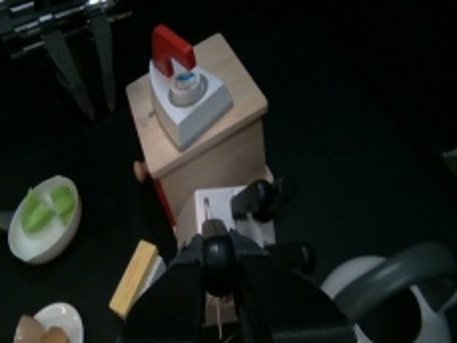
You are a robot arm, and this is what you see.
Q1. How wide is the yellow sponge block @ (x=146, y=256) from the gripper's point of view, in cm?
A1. 2.9 cm wide.

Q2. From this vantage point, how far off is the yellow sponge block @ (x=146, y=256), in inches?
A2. That's 15.5 in.

